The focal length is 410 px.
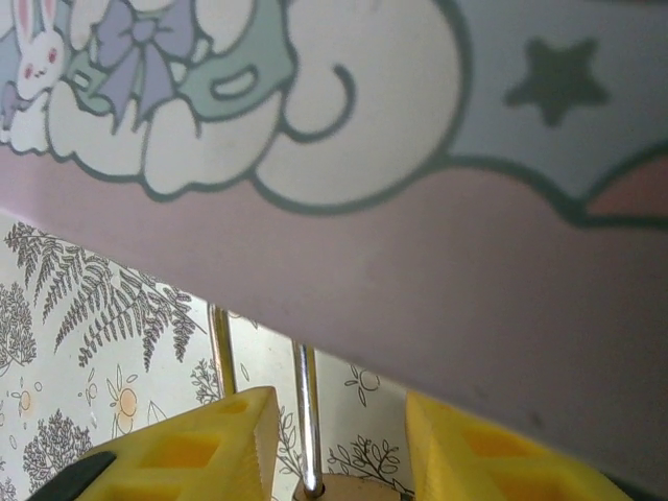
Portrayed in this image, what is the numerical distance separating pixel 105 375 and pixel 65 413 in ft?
0.12

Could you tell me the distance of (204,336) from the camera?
5.54 inches

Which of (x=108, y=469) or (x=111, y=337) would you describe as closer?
(x=108, y=469)

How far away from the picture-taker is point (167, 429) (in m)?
0.07

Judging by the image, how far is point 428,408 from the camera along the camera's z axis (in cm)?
7.7

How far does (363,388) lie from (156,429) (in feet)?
0.18

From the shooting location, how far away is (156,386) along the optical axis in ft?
0.49

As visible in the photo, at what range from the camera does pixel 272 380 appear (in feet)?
0.41

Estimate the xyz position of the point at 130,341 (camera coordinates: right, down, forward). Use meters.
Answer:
(-0.082, 0.036, 0.161)

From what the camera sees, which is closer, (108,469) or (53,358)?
(108,469)

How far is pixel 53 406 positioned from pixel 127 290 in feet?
0.24

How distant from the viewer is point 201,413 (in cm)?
7.7

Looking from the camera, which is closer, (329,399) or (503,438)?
(503,438)

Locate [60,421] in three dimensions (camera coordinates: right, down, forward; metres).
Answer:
(-0.124, 0.077, 0.180)

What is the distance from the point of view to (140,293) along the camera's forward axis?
160 millimetres

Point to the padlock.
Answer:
(350, 488)

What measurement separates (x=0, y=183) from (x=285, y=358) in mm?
83

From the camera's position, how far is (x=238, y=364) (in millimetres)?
132
